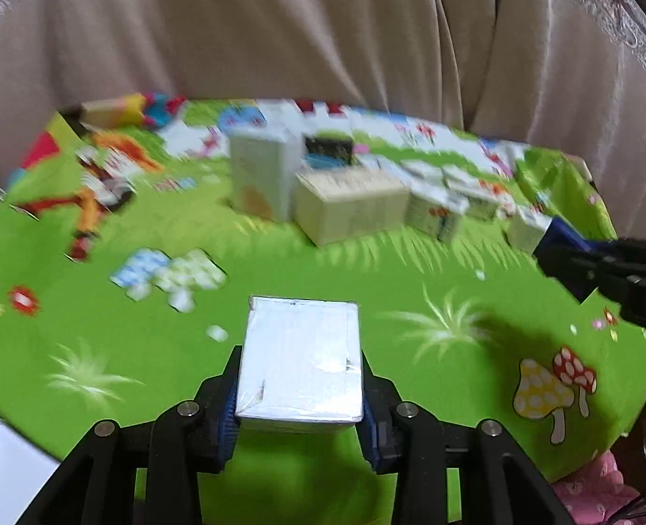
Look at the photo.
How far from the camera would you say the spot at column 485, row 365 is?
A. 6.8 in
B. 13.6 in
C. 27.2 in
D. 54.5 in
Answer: A
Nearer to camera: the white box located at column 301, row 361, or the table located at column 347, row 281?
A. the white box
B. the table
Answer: A
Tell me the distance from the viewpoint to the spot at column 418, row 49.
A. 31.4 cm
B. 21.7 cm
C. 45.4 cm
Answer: C
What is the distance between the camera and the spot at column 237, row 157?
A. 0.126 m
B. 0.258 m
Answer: B
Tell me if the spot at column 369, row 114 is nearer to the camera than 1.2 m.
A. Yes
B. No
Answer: A
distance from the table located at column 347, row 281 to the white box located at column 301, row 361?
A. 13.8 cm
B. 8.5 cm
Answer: A
